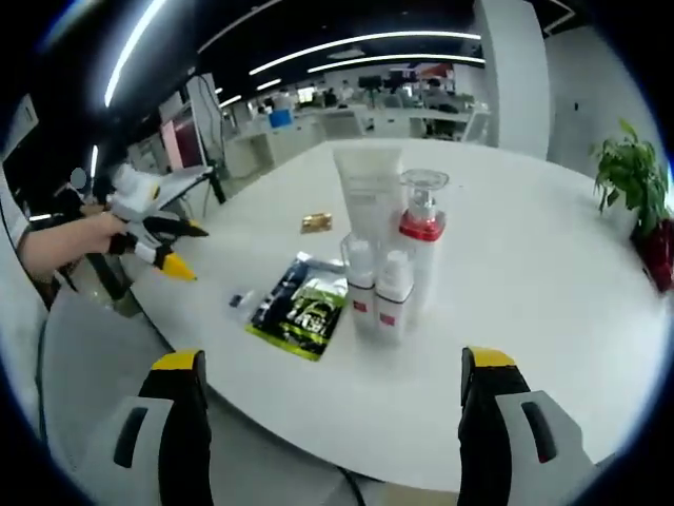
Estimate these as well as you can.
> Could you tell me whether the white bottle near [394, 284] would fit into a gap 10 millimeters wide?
No.
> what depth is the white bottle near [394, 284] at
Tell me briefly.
Close to 168 millimeters.
